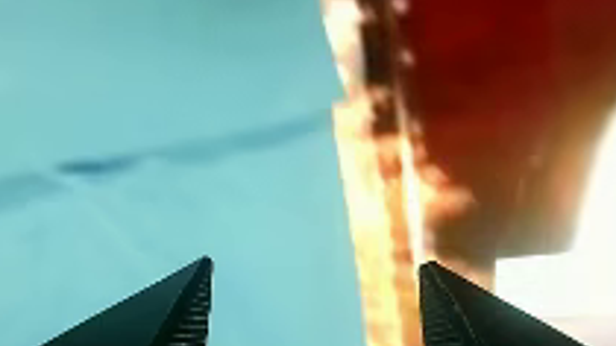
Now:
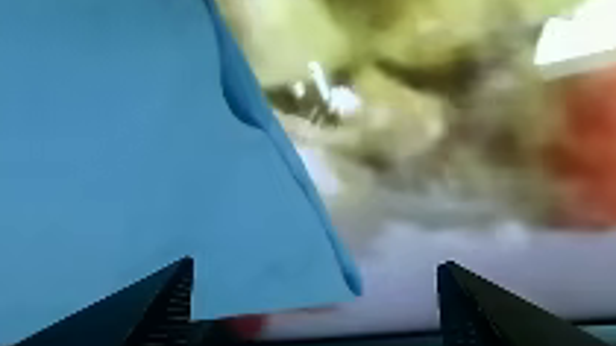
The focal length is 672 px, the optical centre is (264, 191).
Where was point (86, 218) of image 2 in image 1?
out of view
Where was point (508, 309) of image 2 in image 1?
on the gripper
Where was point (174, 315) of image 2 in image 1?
on the gripper
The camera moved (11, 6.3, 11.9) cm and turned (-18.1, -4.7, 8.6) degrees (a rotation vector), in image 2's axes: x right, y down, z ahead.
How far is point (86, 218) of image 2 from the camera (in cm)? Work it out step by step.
In image 1: out of view, so can't triangulate
Depth by eye ≈ 29.9 cm
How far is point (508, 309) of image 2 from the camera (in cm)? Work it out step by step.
In image 1: it moves with the camera, so can't triangulate
Depth by eye ≈ 13.1 cm
